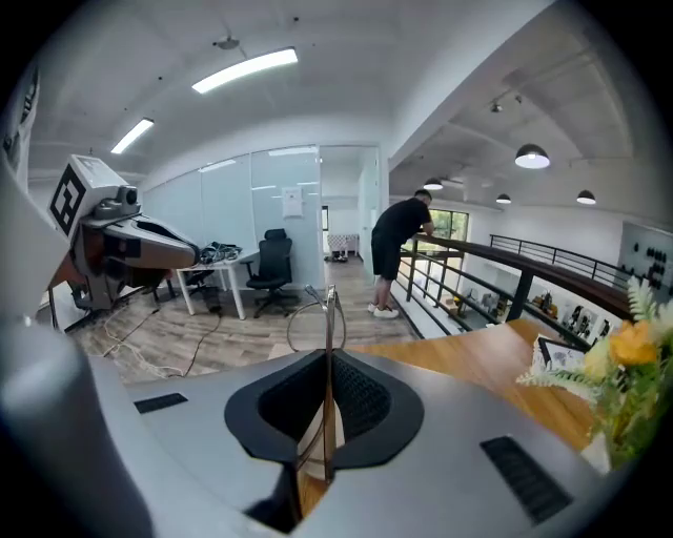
Distance between pixel x=461, y=150 and the lens at pixel x=313, y=317 please
Measure in feet. Return JSON.
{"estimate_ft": 17.8}
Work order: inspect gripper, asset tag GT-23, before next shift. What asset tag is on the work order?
The asset tag is GT-23.
Tell me how far into the scene pixel x=319, y=216 sits, measured from the camera. Measure in feet. Return JSON.
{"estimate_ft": 7.8}
is pixel x=461, y=150 more distant from the lens than pixel x=476, y=265
Return JSON.
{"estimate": false}
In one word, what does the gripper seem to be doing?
Grasping
How far is the lens at pixel x=313, y=317 from me, looking through this camera (feet)? Return JSON.
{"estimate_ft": 6.2}
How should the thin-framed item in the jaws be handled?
Hold it gently, since its thin frame could bend if squeezed too hard.
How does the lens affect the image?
It's a wide fisheye view, with curved lines and dark corners.
